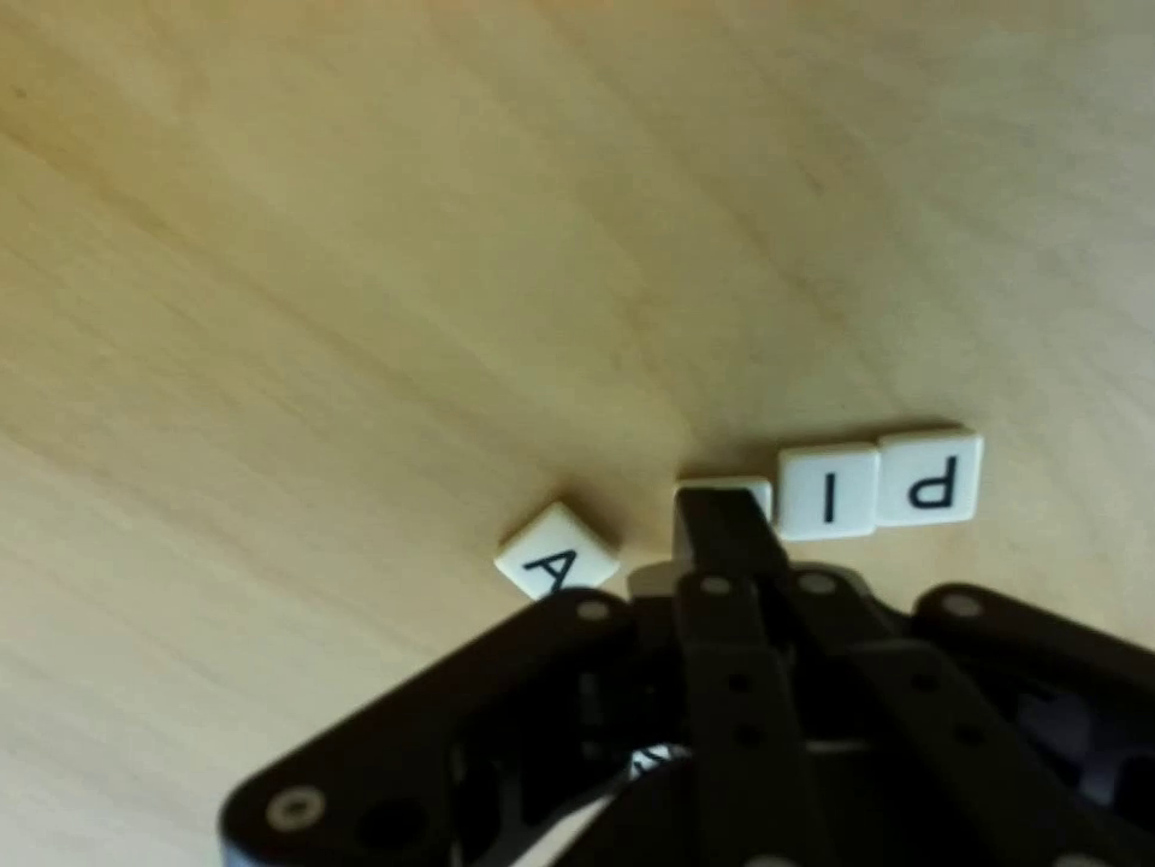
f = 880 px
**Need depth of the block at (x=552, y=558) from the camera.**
That's 17.7 cm.

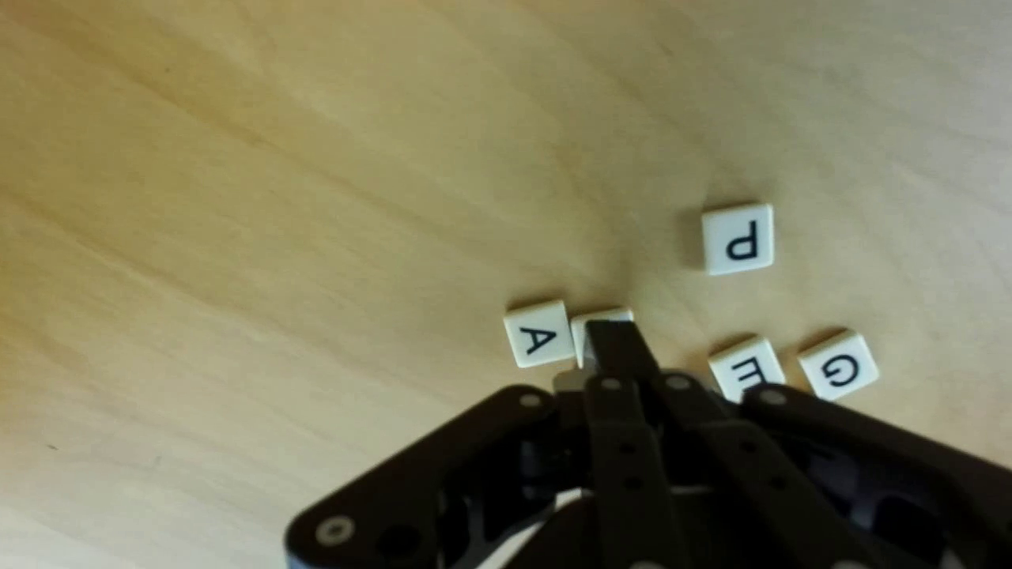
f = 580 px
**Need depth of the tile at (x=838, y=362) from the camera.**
That's 17.7 cm.

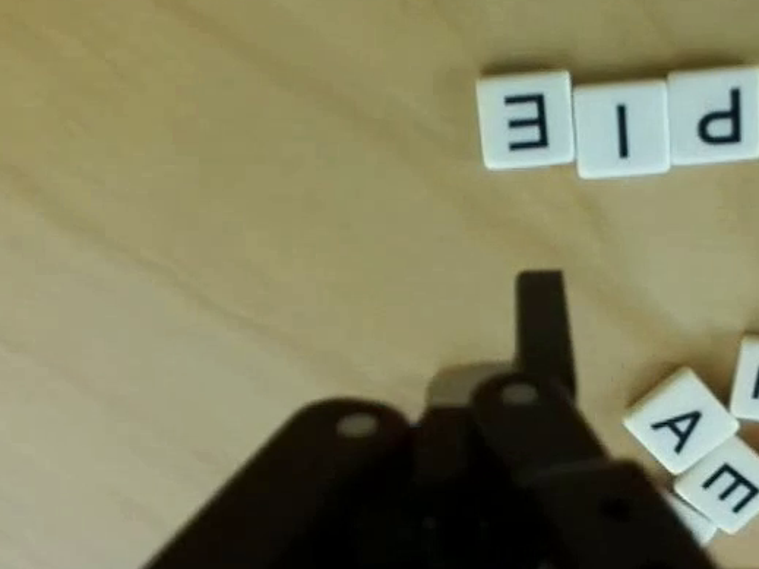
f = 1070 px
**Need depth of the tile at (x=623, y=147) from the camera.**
That's 21.4 cm.

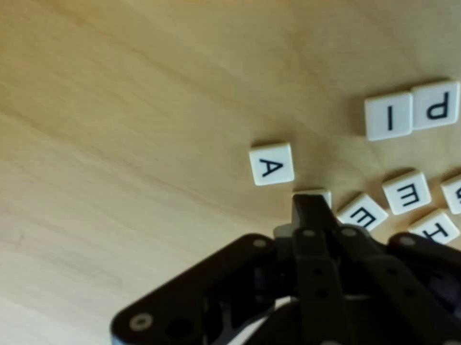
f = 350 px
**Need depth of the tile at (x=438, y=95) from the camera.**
That's 14.4 cm.

